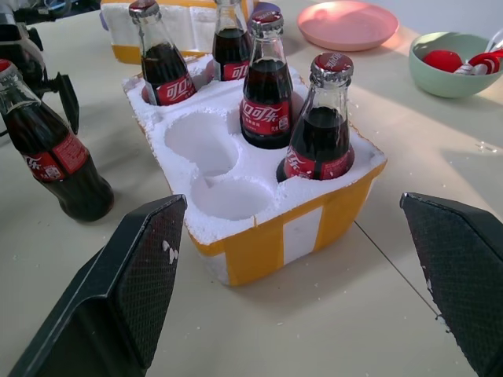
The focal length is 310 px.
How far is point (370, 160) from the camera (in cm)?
25.6
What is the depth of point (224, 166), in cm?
31.2
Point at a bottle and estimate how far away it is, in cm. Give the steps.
Pixel: (58, 160)
Edges: (25, 159), (66, 126)
Size in the image = √((66 - 25)² + (159 - 126)²) = 53 px
Real size ≈ 4.8 cm
Distance = focal length · real size / size in the image = 310 · 4.8 / 53 = 28.1 cm
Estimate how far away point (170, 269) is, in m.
0.083
